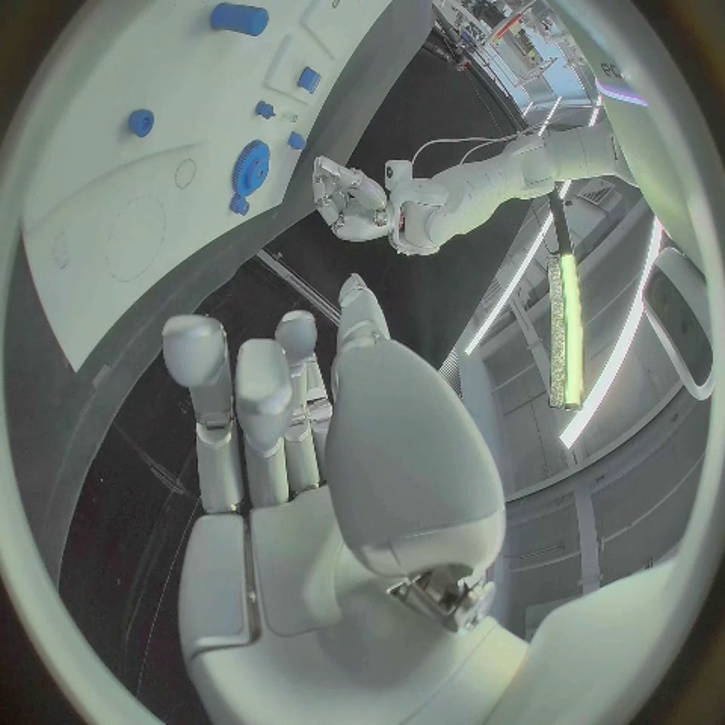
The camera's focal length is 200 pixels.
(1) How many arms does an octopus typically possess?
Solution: An octopus typically possesses eight arms.
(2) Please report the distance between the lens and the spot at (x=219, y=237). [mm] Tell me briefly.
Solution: The spot at (x=219, y=237) is at a depth of 239 millimetres.
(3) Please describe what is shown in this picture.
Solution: A pale robotic hand fills the foreground, with another robotic arm and a white surface holding several blue parts beyond it in an indoor space.
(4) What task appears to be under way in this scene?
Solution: Handling or sorting small parts
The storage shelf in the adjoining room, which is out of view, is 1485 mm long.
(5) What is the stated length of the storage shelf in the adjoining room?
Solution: 1485 mm
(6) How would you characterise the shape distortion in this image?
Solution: The image shows strong wide-angle, fisheye-style distortion.
